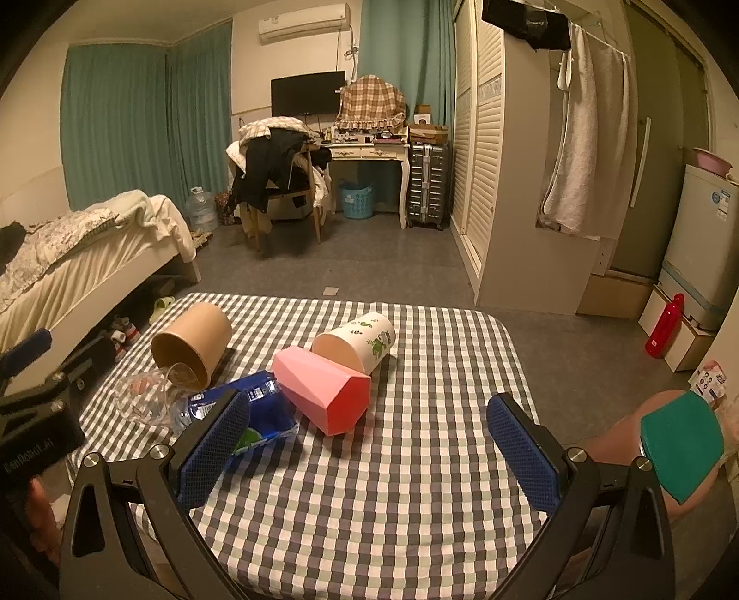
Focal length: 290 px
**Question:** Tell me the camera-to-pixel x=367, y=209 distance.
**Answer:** Approx. 2.44 metres.

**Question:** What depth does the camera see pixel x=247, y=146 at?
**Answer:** Approx. 1.36 metres.

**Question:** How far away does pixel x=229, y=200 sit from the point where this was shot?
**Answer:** Approx. 1.73 metres.

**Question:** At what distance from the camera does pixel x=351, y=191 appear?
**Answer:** Approx. 2.33 metres.

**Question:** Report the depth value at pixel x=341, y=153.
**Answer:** Approx. 1.99 metres.

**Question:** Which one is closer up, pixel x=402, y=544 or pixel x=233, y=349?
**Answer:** Pixel x=402, y=544.

